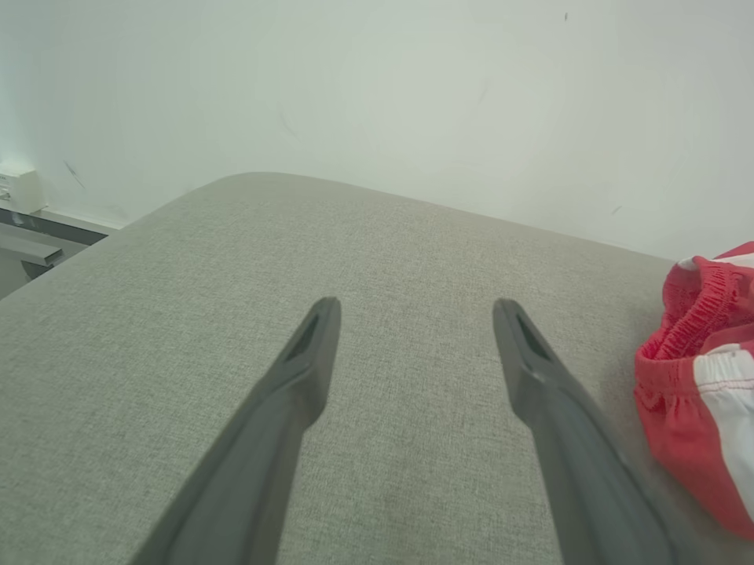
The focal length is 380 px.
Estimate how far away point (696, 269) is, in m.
0.265
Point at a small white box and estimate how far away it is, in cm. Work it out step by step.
Pixel: (12, 179)
Endpoints: (7, 162), (23, 213)
Size in pixels = √((23 - 7)² + (213 - 162)²) = 53 px
Physical size ≈ 10.4 cm
Distance = focal length · physical size / size in pixels = 380 · 10.4 / 53 = 74.6 cm
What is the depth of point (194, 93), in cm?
62.7
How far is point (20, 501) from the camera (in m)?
0.156
